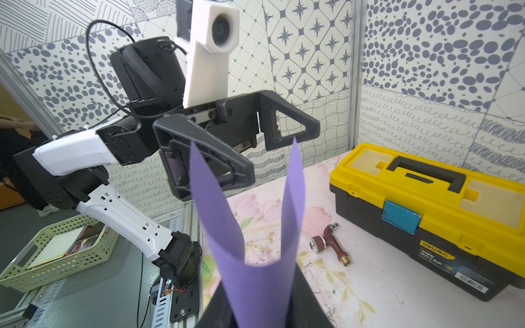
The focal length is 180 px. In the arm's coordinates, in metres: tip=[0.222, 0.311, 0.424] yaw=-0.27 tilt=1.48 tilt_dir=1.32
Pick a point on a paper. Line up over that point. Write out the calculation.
Paper: pixel (255, 270)
Spot straight below the gripper: below the picture
Gap right in the picture ~ 0.007 m
Gap up in the picture ~ -0.027 m (measured in the arm's xy plane; from this camera angle, the point appears above the landing spot)
Picture right, in the arm's axes = (cos(yaw), sin(yaw)) = (cos(-0.27), sin(-0.27)) = (0.964, -0.267)
Picture up, in the arm's axes = (-sin(yaw), cos(yaw)) = (0.267, 0.964)
Move = gap right * picture right + gap up * picture up = 0.007 * (0.964, -0.267) + (-0.027) * (0.267, 0.964) = (0.000, -0.028) m
Goal = tip + move = (0.222, 0.311) + (0.000, -0.028) = (0.222, 0.283) m
Length of the move = sqrt(0.000**2 + (-0.028)**2) = 0.028 m
Lined up before moving (within 0.02 m)? 0.028 >= 0.02, so no
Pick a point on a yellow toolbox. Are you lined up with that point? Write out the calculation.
Yellow toolbox: pixel (426, 204)
Spot straight below the gripper: below the picture
Gap right in the picture ~ 0.295 m
Gap up in the picture ~ 0.214 m
Picture right, in the arm's axes = (cos(yaw), sin(yaw)) = (cos(-0.27), sin(-0.27)) = (0.964, -0.267)
Picture up, in the arm's axes = (-sin(yaw), cos(yaw)) = (0.267, 0.964)
Move = gap right * picture right + gap up * picture up = 0.295 * (0.964, -0.267) + 0.214 * (0.267, 0.964) = (0.342, 0.128) m
Goal = tip + move = (0.222, 0.311) + (0.342, 0.128) = (0.564, 0.439) m
Length of the move = sqrt(0.342**2 + 0.128**2) = 0.365 m
Lined up (within 0.02 m)? 0.365 >= 0.02, so no
